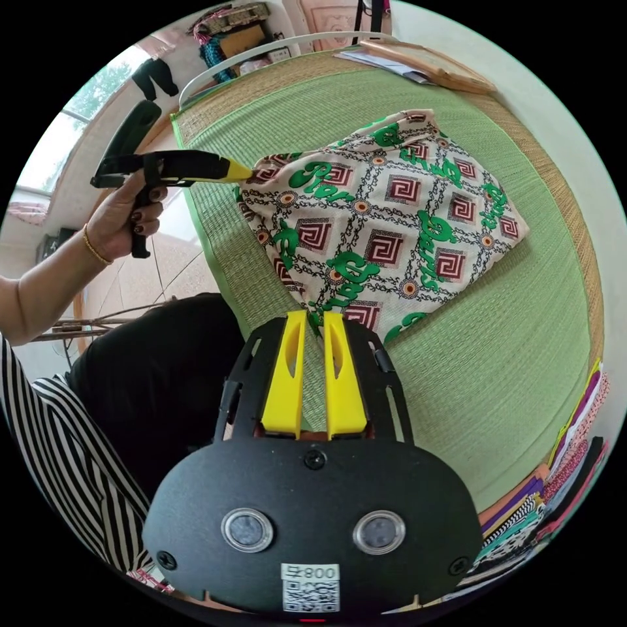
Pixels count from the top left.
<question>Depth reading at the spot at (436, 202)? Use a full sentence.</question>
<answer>In this image, the depth of the spot at (436, 202) is roughly 8.1 in.</answer>
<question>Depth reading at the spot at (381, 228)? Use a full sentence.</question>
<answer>In this image, the depth of the spot at (381, 228) is roughly 8.9 in.</answer>
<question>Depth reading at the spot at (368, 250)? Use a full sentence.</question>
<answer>In this image, the depth of the spot at (368, 250) is roughly 9.2 in.</answer>
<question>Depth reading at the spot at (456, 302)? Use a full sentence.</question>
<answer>In this image, the depth of the spot at (456, 302) is roughly 8.9 in.</answer>
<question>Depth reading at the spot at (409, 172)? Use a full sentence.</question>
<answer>In this image, the depth of the spot at (409, 172) is roughly 8.1 in.</answer>
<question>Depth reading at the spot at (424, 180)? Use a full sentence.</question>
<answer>In this image, the depth of the spot at (424, 180) is roughly 7.9 in.</answer>
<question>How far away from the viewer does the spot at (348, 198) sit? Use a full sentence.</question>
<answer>The estimated depth of the spot at (348, 198) from the camera is 8.8 in.</answer>
